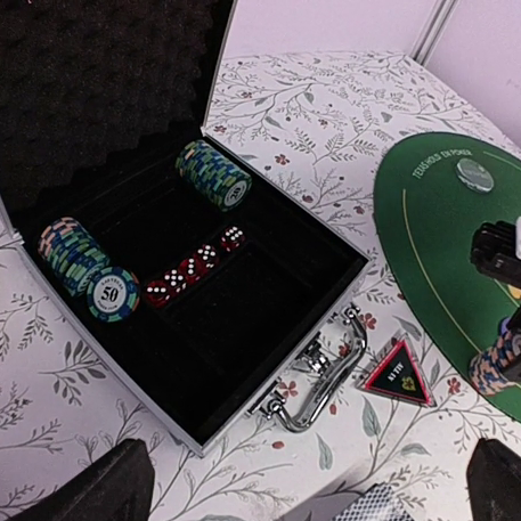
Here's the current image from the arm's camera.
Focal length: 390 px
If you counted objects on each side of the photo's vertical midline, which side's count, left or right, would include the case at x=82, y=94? left
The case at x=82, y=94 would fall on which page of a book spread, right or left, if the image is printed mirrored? right
